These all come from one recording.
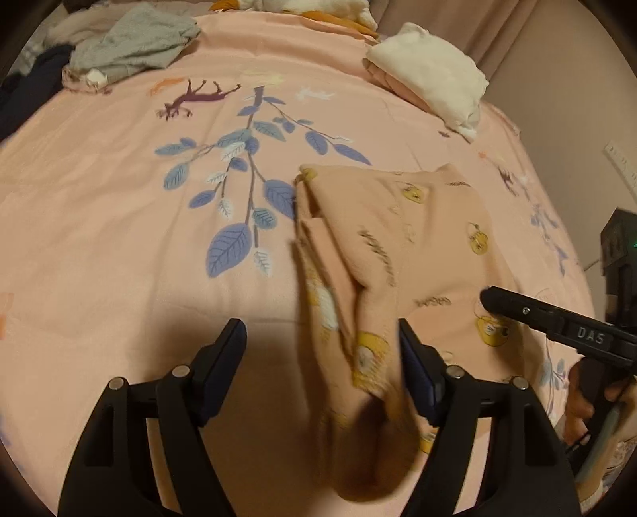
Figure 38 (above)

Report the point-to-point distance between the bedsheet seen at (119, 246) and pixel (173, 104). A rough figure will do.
0.19m

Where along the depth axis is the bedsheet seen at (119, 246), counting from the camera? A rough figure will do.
0.11m

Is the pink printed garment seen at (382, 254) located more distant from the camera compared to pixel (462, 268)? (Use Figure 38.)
no

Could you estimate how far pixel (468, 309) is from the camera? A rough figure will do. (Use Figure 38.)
0.14m

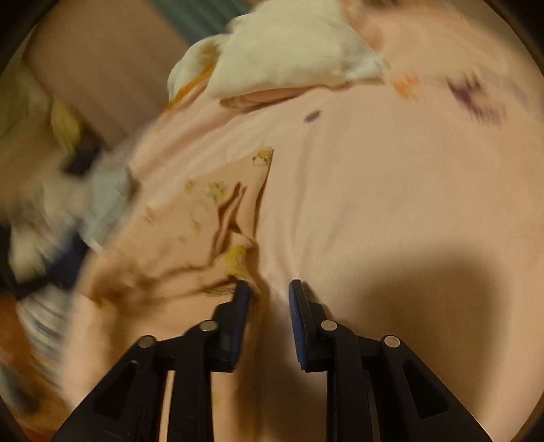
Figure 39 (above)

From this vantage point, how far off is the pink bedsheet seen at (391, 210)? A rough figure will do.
0.10m

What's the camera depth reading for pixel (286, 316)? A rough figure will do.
0.10m

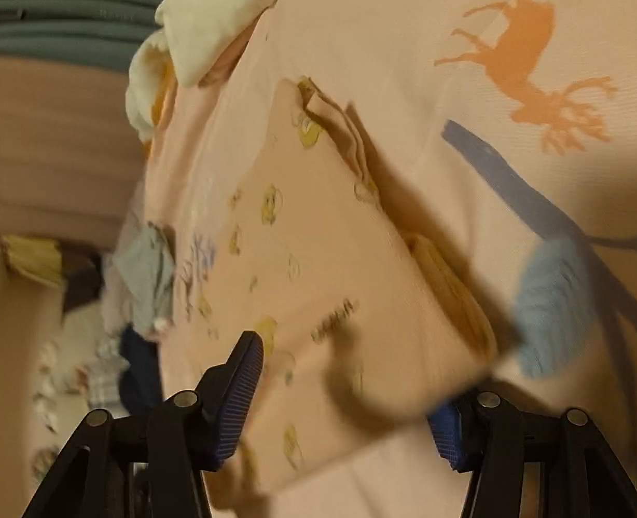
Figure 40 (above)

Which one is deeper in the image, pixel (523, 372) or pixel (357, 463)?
pixel (357, 463)

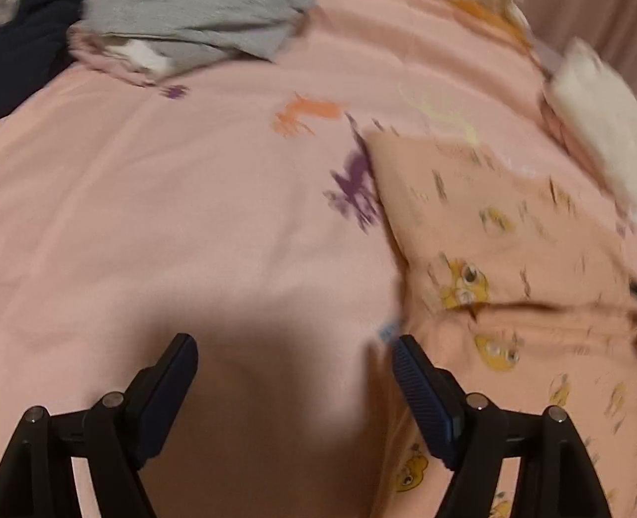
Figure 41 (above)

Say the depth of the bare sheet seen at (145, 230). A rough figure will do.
0.14m

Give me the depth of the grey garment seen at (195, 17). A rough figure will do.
0.22m

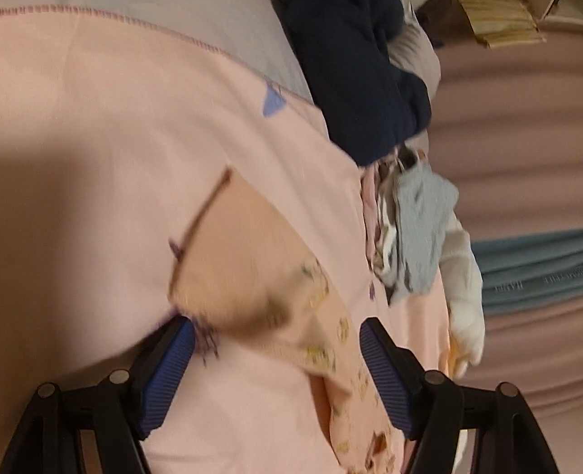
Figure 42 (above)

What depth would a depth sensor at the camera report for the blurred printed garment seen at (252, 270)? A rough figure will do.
0.13m

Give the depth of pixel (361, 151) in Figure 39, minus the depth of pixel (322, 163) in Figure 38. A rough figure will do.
-0.06m

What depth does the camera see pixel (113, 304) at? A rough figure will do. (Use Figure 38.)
0.09m

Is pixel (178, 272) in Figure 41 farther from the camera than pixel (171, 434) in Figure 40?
yes

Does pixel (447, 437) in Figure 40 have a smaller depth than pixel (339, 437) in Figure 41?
yes

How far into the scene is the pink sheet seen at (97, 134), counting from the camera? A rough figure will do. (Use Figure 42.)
0.07m

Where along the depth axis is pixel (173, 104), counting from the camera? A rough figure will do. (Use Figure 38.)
0.20m

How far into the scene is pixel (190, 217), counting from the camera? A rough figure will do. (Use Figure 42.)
0.11m

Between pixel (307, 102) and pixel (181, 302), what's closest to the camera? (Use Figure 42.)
pixel (181, 302)

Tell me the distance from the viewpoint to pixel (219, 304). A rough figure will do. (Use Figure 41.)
0.13m

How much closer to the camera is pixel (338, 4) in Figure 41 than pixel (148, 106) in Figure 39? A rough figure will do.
0.67m

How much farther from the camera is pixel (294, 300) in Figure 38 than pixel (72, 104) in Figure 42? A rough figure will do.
0.06m

